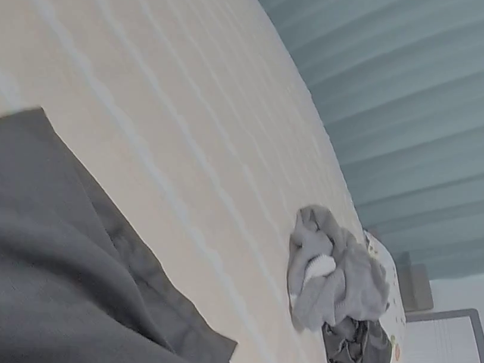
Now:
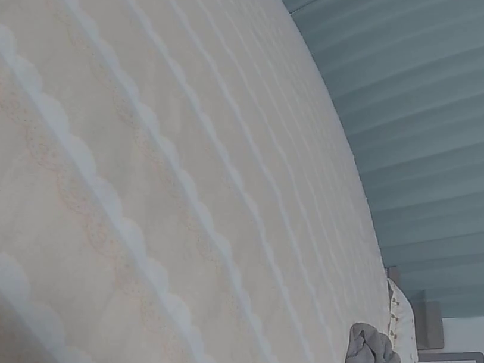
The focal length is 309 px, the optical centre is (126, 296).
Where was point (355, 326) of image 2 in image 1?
[303, 210]
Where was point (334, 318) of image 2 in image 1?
[263, 170]
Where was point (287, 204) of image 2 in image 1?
[164, 18]
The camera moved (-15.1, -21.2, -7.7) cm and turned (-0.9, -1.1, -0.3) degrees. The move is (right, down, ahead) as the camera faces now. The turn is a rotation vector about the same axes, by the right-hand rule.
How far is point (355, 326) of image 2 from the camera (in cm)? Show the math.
Same point in image 1: (303, 210)
Lens distortion: too large to triangulate
Depth ≈ 53.2 cm
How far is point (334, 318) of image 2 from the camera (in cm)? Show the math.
Same point in image 1: (263, 170)
Lens distortion: too large to triangulate
Depth ≈ 45.0 cm
